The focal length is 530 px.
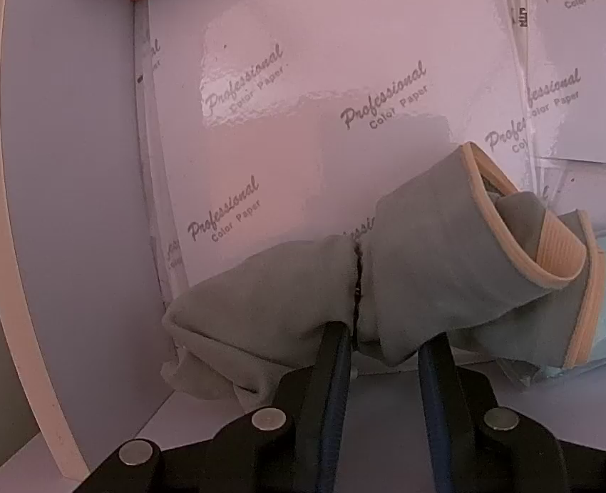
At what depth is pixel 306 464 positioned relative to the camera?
2.93 inches

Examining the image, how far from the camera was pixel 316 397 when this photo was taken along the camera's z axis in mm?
88

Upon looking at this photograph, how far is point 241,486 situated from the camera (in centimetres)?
6.6

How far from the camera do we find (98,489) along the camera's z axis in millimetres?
67

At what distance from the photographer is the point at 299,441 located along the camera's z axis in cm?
7.9

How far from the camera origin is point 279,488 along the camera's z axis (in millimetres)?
71

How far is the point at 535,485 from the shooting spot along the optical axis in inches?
2.31
